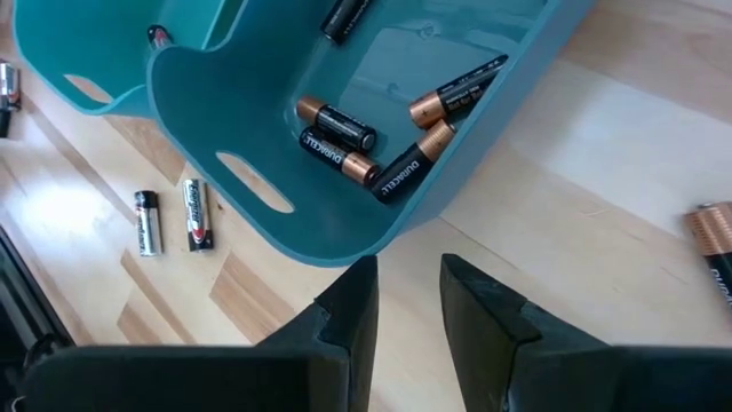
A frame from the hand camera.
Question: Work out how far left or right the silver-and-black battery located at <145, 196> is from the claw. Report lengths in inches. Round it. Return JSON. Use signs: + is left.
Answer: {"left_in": 7}

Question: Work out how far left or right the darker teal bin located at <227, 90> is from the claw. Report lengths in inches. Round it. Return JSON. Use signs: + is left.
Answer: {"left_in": 3}

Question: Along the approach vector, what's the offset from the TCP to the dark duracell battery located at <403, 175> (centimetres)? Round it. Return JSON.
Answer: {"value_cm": 8}

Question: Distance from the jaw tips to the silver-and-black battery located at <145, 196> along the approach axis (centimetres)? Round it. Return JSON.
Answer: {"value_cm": 17}

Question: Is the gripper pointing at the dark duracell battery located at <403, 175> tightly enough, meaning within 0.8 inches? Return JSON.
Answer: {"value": true}

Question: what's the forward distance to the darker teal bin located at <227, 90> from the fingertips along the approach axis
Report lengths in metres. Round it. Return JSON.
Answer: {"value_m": 0.10}

